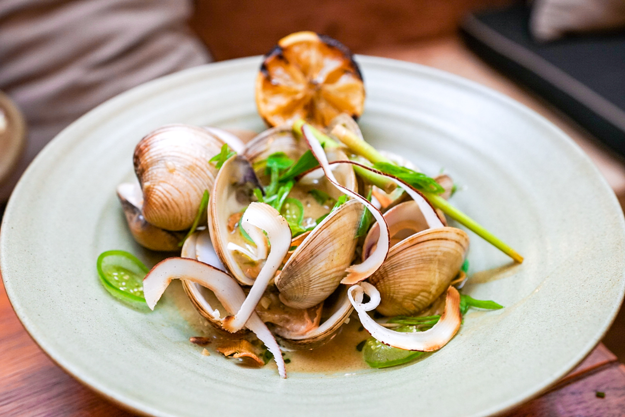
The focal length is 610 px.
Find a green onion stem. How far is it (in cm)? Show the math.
Location: (433, 198)
Edge pixels: (300, 127), (521, 260)
Size in pixels = √((521 - 300)² + (260 - 127)²) = 258 px
True size ≈ 11.8 cm
Depth = focal length · true size / size in pixels = 610 · 11.8 / 258 = 27.9 cm
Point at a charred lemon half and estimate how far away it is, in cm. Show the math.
Location: (308, 80)
Edge pixels: (255, 85), (362, 77)
Size in pixels = √((362 - 255)² + (85 - 77)²) = 107 px
True size ≈ 5.8 cm
Depth = focal length · true size / size in pixels = 610 · 5.8 / 107 = 33.1 cm
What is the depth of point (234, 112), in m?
0.354
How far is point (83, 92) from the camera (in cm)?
44.6
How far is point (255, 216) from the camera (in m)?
0.237
